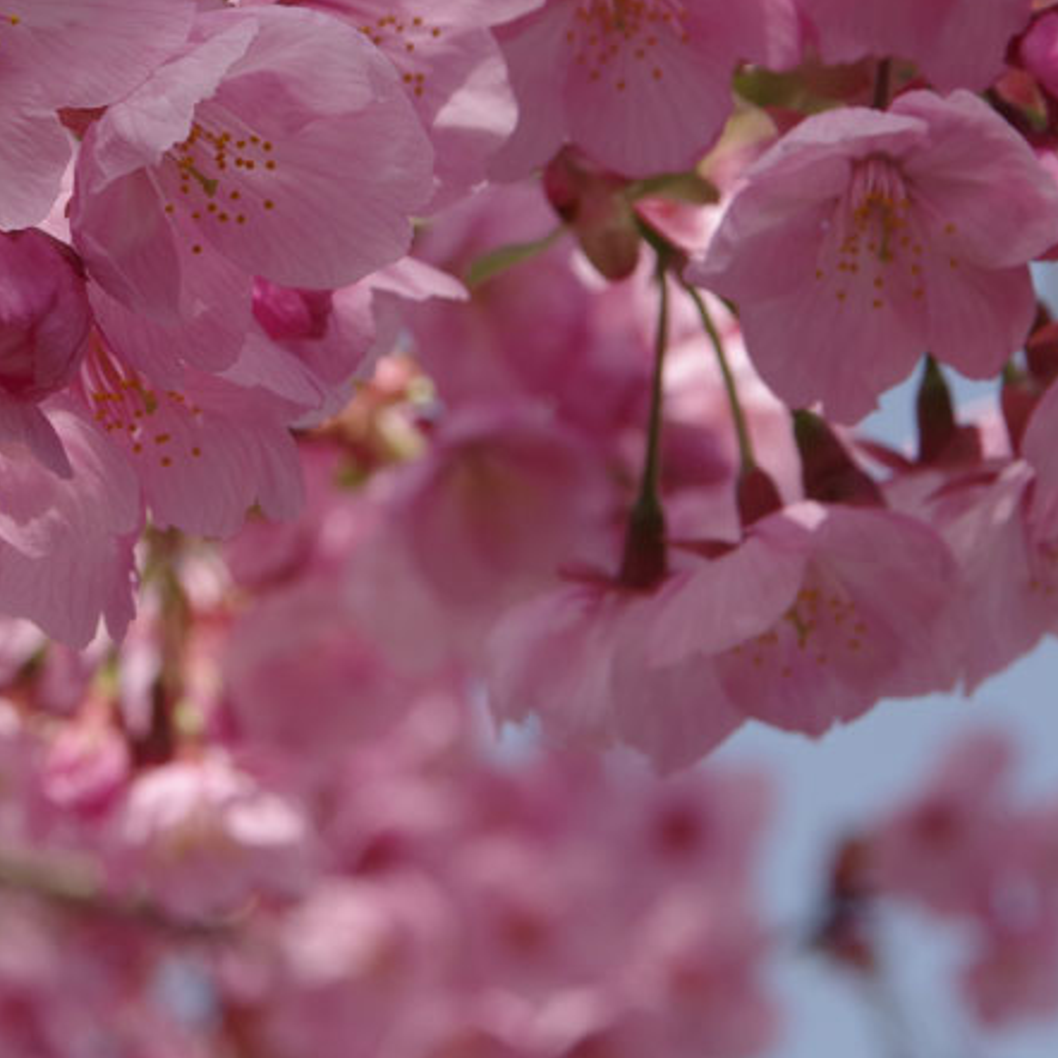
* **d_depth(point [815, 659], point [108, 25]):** 0.045 meters
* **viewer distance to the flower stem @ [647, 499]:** 0.278 meters
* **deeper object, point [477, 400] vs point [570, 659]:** point [477, 400]
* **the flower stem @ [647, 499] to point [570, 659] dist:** 0.016 meters
